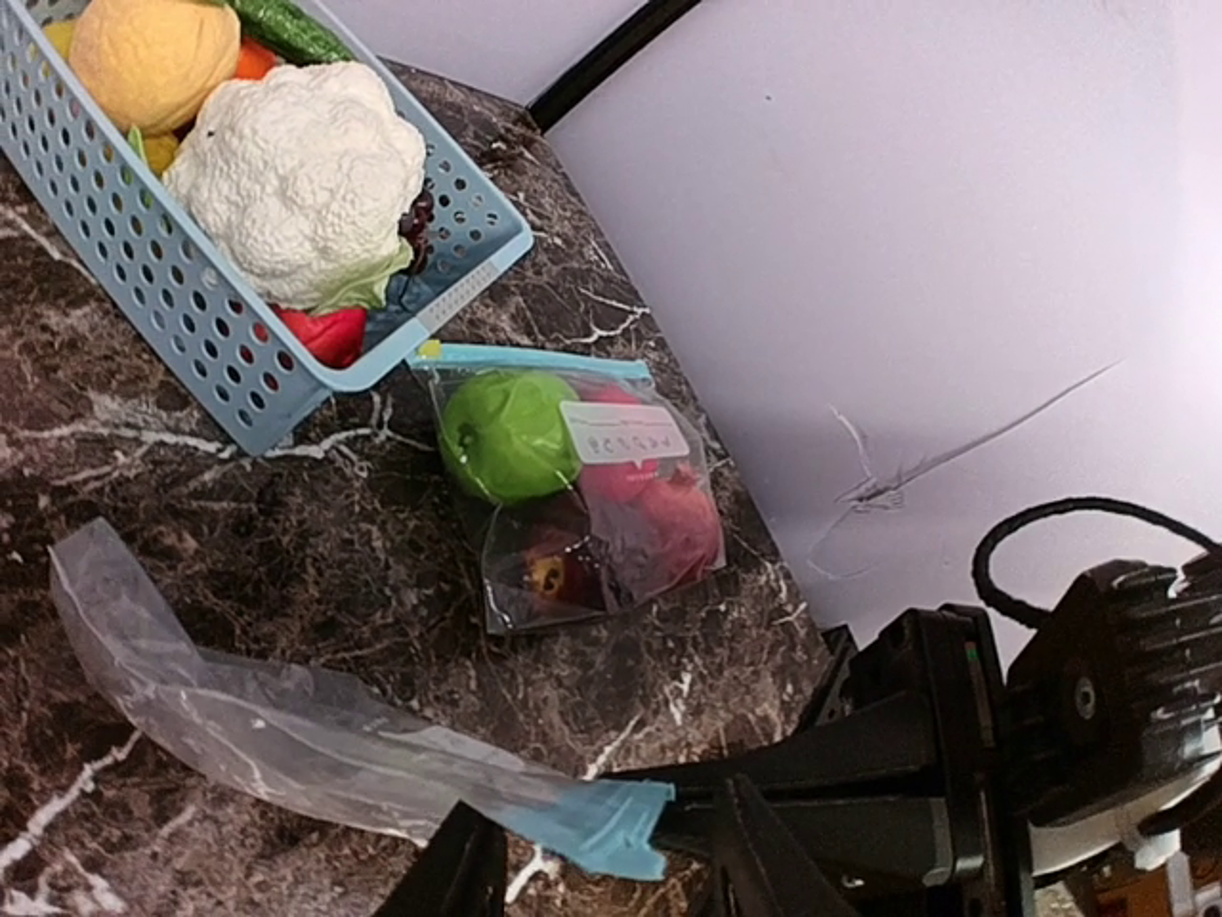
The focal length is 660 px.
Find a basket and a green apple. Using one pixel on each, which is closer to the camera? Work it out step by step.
Basket: at (180, 291), depth ~ 21.7 cm
Green apple: at (506, 447), depth ~ 31.4 cm
Depths: 21.7 < 31.4
Closer to the camera: basket
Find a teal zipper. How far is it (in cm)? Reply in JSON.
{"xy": [455, 354], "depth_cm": 33.6}
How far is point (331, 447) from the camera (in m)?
0.307
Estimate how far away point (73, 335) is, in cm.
21.8
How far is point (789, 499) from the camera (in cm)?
71.0
